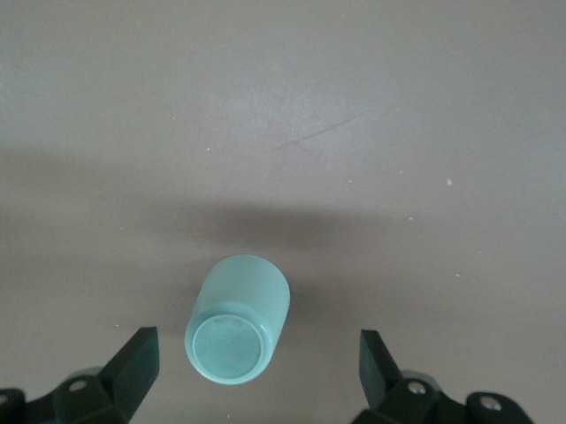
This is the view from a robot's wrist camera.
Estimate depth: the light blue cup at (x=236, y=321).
20.8 cm
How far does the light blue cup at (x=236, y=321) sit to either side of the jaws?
1.8 cm left
